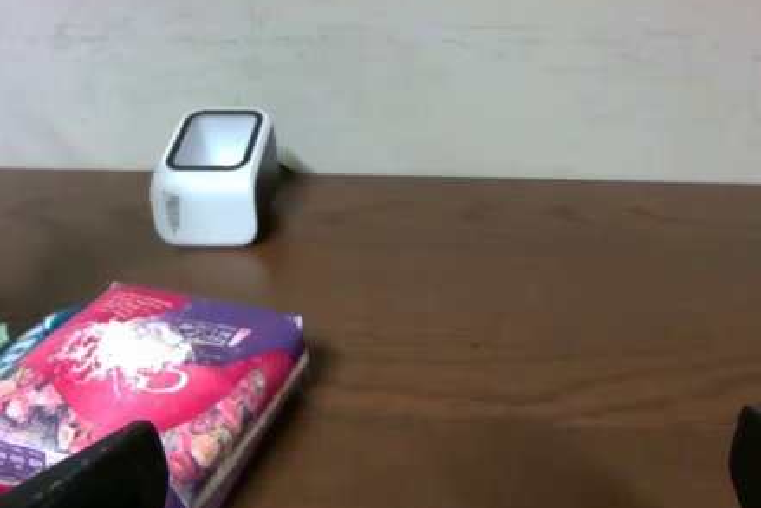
1. If this photo were flipped vertically, which side would the pink-purple package be on, left or right?
Left
2. After turning this image 90 degrees to the right, is the pink-purple package in the bottom or top half?
Top
